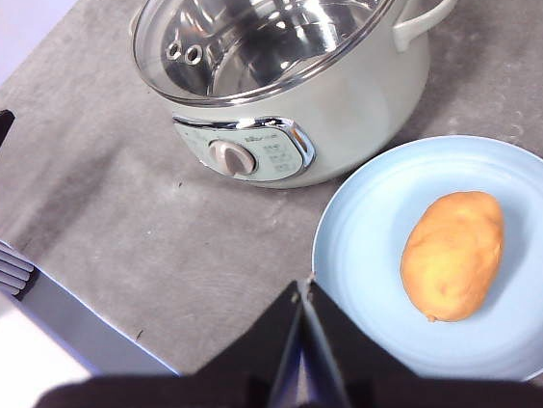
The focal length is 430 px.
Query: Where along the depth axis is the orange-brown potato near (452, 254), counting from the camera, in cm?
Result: Around 28.1 centimetres.
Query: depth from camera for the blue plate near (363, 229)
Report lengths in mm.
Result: Around 373 millimetres.
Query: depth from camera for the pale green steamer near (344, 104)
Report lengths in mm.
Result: Around 326 millimetres.
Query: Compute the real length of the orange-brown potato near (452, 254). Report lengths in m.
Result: Around 0.094 metres.
